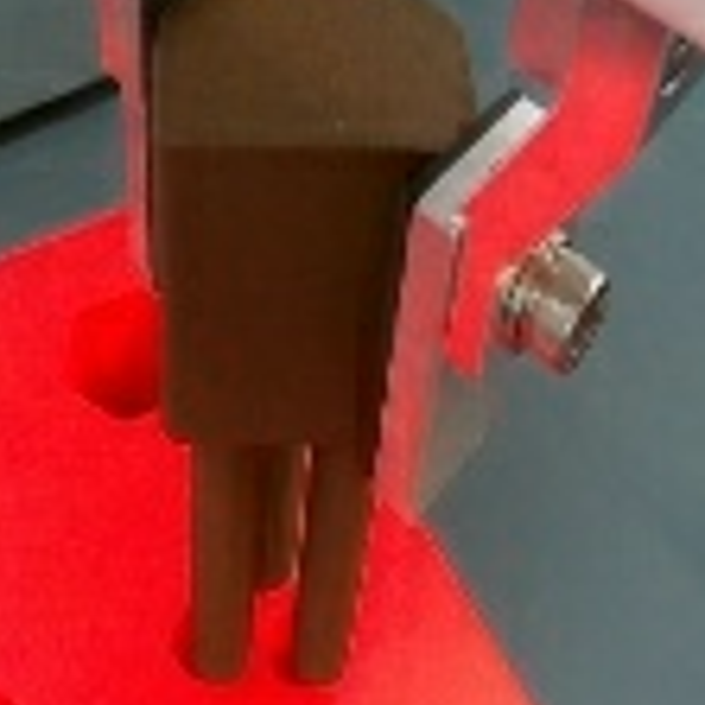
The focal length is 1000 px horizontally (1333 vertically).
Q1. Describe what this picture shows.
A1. A close-up of a dark brown block with peg-like legs held over a bright red surface with a hole in it, beside a metal gripper jaw with a shiny bolt, against a grey background.

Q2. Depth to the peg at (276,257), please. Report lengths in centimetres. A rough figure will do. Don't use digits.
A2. Thirteen centimetres

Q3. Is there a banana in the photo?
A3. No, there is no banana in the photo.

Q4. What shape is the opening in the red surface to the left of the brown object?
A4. Round.

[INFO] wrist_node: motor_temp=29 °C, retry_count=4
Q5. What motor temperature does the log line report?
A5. The log line reports a motor temperature of 29 °C.

